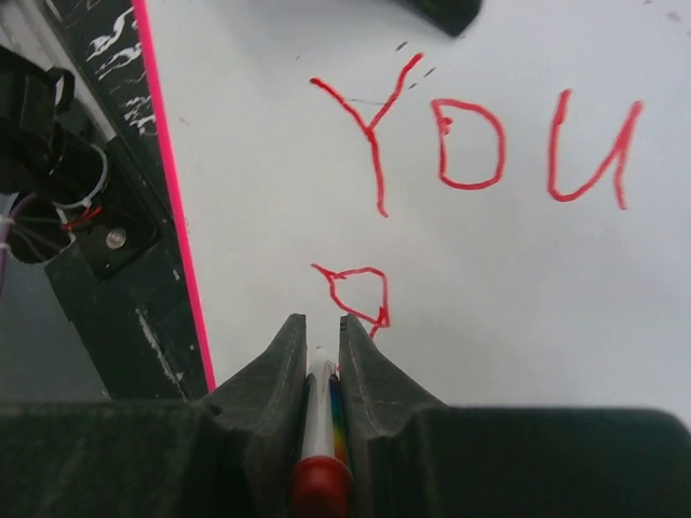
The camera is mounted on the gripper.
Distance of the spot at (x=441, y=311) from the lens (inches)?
8.5 in
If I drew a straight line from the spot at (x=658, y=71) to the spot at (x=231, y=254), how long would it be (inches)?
7.4 in
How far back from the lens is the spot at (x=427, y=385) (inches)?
9.4 in
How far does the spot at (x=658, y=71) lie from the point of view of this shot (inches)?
6.0 in
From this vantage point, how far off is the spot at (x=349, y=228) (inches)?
8.3 in
